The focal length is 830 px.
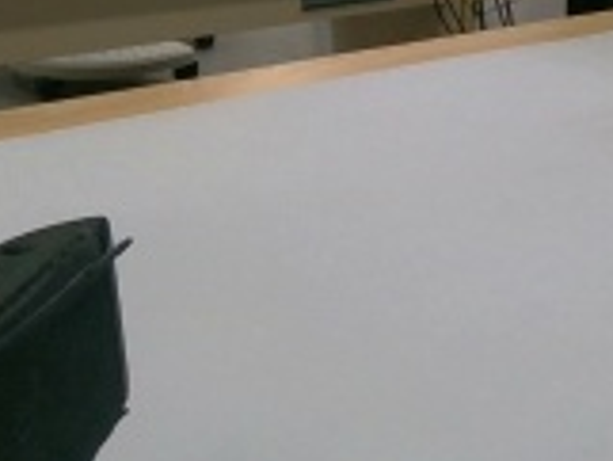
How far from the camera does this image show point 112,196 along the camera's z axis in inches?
14.78

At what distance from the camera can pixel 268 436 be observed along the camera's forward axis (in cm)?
24.2

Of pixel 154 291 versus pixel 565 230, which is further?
pixel 565 230

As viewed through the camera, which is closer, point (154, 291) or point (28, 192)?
point (154, 291)

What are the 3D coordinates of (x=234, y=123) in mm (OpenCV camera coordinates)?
(-37, -56, 443)

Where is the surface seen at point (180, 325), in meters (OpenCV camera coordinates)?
(-0.041, 0.032, 0.290)

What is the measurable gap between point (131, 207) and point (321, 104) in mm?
143

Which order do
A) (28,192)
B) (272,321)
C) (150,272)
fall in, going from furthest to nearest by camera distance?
(28,192) → (150,272) → (272,321)

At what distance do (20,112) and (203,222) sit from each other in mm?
219

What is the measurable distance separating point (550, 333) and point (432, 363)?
44mm

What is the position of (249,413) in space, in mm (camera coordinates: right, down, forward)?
(-16, 54, 250)

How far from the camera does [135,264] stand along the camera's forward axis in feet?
1.074

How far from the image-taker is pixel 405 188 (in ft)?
1.224

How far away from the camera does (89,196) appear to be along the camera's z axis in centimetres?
37.6

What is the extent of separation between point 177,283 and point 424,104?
0.682 ft

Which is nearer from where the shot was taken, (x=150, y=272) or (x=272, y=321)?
(x=272, y=321)

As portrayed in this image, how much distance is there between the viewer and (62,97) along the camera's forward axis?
2.164 metres

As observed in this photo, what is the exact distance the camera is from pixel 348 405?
9.87 inches

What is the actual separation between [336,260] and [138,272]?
0.243 feet

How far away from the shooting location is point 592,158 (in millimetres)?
393

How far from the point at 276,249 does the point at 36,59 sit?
4.104ft

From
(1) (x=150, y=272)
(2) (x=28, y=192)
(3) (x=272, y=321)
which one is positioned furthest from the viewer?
(2) (x=28, y=192)

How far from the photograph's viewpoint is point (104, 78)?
2120 mm
